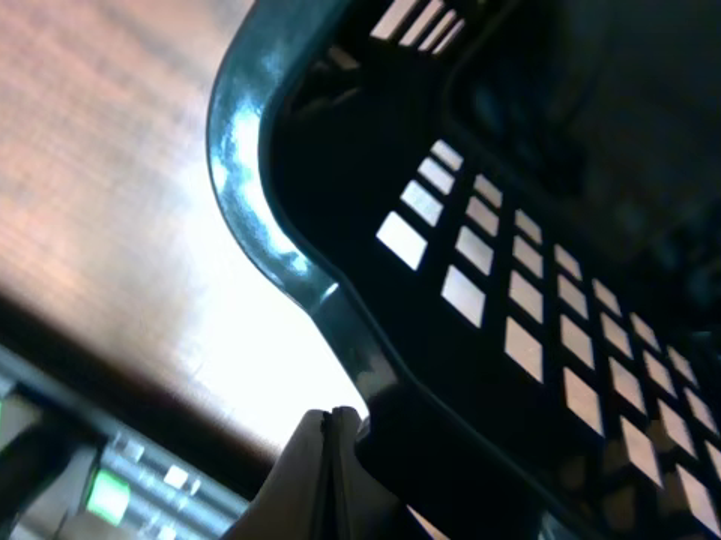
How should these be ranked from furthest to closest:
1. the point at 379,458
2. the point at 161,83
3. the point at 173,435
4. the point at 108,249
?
the point at 173,435, the point at 108,249, the point at 161,83, the point at 379,458

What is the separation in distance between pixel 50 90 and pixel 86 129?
1.7 centimetres

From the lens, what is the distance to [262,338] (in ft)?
0.565

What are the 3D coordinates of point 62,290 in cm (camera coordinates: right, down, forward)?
(-11.9, 0.8, 18.6)

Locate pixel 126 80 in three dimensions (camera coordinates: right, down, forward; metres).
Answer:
(-0.072, -0.059, 0.145)

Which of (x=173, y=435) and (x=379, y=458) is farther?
(x=173, y=435)

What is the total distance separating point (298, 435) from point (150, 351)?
12.7cm

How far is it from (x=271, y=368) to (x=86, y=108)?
0.108m

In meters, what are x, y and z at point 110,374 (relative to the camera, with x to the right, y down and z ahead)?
(-0.106, 0.044, 0.198)

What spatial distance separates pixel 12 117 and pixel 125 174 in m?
0.046

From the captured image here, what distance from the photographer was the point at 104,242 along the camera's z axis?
172mm

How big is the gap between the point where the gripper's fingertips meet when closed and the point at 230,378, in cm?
9.9

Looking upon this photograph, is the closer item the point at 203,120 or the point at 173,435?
the point at 203,120

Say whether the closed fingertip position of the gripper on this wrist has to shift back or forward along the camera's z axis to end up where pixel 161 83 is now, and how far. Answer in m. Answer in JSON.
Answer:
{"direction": "forward", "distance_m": 0.048}

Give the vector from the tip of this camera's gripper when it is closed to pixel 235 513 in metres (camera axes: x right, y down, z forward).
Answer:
(-0.043, 0.062, 0.094)

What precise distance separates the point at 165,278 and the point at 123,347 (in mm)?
43

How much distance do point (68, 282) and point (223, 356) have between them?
6.9cm

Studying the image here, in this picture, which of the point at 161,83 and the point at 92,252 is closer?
the point at 161,83

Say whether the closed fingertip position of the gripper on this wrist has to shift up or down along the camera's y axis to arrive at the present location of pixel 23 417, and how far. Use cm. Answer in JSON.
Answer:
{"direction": "down", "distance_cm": 2.5}

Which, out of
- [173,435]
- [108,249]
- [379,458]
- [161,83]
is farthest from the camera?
[173,435]

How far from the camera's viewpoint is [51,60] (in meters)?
0.147

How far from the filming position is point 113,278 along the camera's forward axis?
0.582ft

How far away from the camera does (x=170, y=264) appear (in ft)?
0.554

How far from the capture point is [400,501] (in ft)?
0.216

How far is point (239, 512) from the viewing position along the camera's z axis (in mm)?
188

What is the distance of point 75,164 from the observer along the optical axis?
16.1cm

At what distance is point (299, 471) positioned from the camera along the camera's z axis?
0.232ft
